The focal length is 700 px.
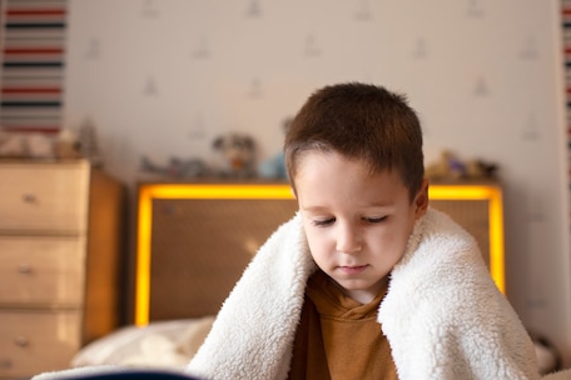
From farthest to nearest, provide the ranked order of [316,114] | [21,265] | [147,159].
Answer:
[147,159] → [21,265] → [316,114]

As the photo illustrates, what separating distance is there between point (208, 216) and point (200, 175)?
0.21 m

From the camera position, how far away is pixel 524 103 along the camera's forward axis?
329 cm

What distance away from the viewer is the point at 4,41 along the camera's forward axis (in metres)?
3.39

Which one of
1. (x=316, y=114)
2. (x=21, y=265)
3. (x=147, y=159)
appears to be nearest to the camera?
(x=316, y=114)

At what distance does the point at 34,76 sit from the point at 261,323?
271 centimetres

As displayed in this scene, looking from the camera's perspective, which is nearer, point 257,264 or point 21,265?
point 257,264

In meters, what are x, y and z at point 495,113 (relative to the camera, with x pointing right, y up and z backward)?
(0.99, 0.37, -3.30)

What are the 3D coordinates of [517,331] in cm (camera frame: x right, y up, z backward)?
(32, -20, -96)

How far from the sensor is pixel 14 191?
271 centimetres

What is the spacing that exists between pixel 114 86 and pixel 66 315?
1191 mm

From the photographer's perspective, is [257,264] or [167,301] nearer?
[257,264]

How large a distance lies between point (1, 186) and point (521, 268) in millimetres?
2265

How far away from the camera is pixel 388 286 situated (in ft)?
3.55

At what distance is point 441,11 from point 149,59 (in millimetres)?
1421

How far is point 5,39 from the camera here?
3.39 metres

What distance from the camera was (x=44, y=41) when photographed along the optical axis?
3379mm

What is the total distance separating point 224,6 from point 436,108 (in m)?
1.13

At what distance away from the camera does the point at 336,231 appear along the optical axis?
39.4 inches

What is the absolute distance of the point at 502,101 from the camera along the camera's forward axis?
3.30m

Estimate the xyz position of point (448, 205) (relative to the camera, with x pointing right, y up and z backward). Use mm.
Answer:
(710, -68, -3032)

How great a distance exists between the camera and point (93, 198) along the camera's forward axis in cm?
275

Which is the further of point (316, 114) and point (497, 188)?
point (497, 188)
